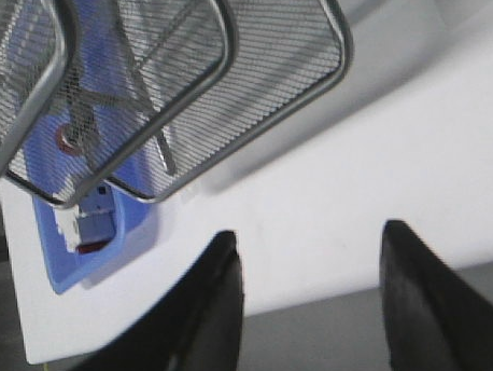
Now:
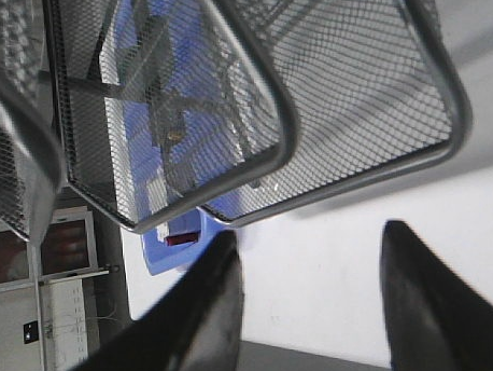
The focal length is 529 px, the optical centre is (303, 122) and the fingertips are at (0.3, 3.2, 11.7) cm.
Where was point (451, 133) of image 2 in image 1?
[340, 59]
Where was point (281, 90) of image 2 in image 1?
[225, 5]
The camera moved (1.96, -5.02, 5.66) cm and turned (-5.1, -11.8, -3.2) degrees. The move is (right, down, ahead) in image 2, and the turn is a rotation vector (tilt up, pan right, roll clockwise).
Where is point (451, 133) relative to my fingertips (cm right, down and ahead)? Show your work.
In image 1: (340, 59)
Lens distortion: small
Corrected for the turn = (340, 59) rotated by (5.1, 11.8, 3.2) degrees = (459, 13)
Parallax in y = 13 - 133 = -120 px
Pixels from centre = 13 - 122 = -109 px
Depth = (focal length * move down - pixels from centre * move ahead) / parallax = (529 * (-5.02) - (-109) * 5.66) / (-120) = (-2655.58 - (-616.94)) / (-120) = -2038.64 / (-120) = 17.0 cm
Right of the camera = (x - centre x) * depth / focal length = (451 - 303) * 17.0 / 529 = 4.8 cm
Down from the camera = (y - centre y) * depth / focal length = (133 - 122) * 17.0 / 529 = 0.4 cm
From the fingertips = (right, down, depth) - fingertips = (4.8, 0.4, 17.0) - (0.3, 3.2, 11.7) = (4.5, -2.8, 5.3) cm
Would closing now pinch that exact spot? no
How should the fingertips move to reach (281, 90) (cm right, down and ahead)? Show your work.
In image 1: (225, 5)
Lens distortion: small
Corrected for the turn = (225, 5) rotated by (5.1, 11.8, 3.2) degrees = (342, -46)
Parallax in y = -46 - 90 = -136 px
Pixels from centre = -46 - 122 = -168 px
Depth = (focal length * move down - pixels from centre * move ahead) / parallax = (529 * (-5.02) - (-168) * 5.66) / (-136) = (-2655.58 - (-950.88)) / (-136) = -1704.7 / (-136) = 12.5 cm
Right of the camera = (x - centre x) * depth / focal length = (281 - 303) * 12.5 / 529 = -0.5 cm
Down from the camera = (y - centre y) * depth / focal length = (90 - 122) * 12.5 / 529 = -0.8 cm
From the fingertips = (right, down, depth) - fingertips = (-0.5, -0.8, 12.5) - (0.3, 3.2, 11.7) = (-0.8, -4.0, 0.8) cm
Would closing now pinch that exact spot? no
